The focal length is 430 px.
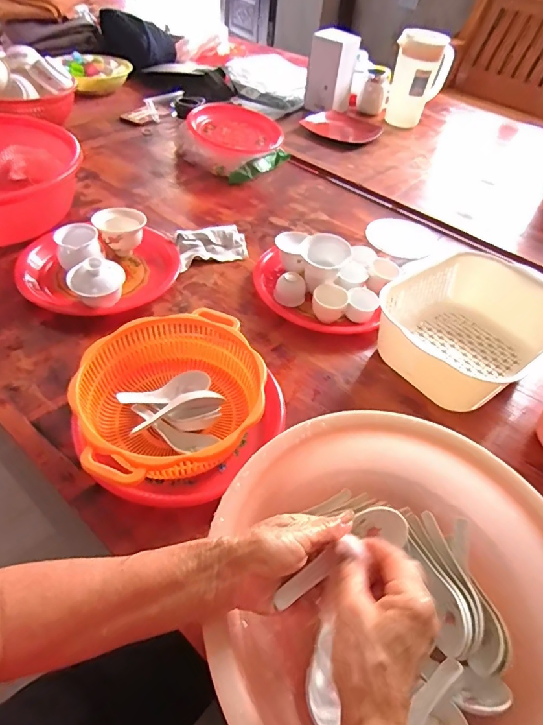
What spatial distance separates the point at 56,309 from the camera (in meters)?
0.653

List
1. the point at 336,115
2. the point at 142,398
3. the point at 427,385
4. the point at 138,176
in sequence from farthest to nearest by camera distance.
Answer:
1. the point at 336,115
2. the point at 138,176
3. the point at 427,385
4. the point at 142,398

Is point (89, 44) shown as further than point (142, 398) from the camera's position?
Yes

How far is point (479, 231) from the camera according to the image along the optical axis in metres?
1.021

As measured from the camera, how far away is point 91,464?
432 millimetres

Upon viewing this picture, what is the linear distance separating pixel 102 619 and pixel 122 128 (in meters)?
1.255

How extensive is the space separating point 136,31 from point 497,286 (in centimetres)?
140.5

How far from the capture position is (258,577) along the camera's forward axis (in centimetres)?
31.5

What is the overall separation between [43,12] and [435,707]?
1.935 meters

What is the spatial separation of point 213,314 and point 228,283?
0.653 ft

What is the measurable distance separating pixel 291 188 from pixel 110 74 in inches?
30.19

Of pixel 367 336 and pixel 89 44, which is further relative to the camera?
pixel 89 44

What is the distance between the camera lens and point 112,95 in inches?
53.24

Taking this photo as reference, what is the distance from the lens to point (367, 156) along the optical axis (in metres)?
1.178

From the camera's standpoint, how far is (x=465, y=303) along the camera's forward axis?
74.6 cm

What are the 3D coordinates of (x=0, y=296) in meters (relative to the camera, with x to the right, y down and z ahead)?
(-0.434, -0.106, 0.690)

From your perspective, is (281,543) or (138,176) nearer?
(281,543)

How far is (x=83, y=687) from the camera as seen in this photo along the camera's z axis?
424 mm

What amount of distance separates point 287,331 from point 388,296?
16.8 centimetres

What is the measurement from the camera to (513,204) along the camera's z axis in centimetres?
117.0

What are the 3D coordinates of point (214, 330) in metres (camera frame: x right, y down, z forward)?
(-0.077, -0.044, 0.584)

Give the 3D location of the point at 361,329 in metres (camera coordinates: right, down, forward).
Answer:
(0.146, -0.054, 0.698)

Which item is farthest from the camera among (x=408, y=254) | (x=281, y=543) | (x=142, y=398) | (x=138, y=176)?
(x=138, y=176)
